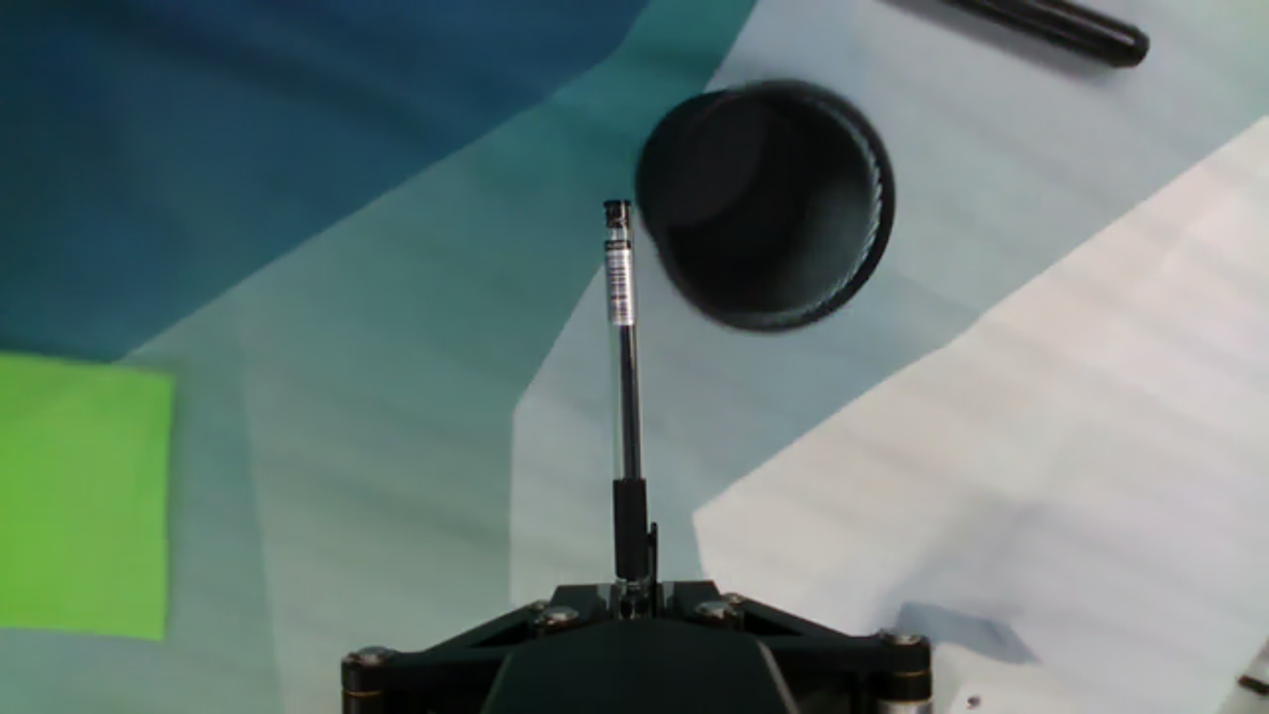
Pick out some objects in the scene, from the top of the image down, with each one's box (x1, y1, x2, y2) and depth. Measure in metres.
1. black cylindrical cup: [636, 81, 894, 331]; 0.421 m
2. green sticky note: [0, 355, 173, 641]; 0.419 m

